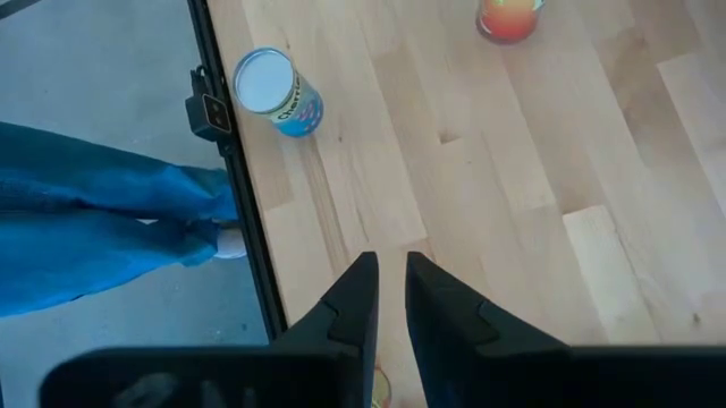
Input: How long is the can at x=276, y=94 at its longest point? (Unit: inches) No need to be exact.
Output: around 4 inches
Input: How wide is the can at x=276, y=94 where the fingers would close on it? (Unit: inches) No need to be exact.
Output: Just about 2 inches.
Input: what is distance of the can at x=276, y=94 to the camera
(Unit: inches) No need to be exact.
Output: It's roughly 14 inches from the lens.
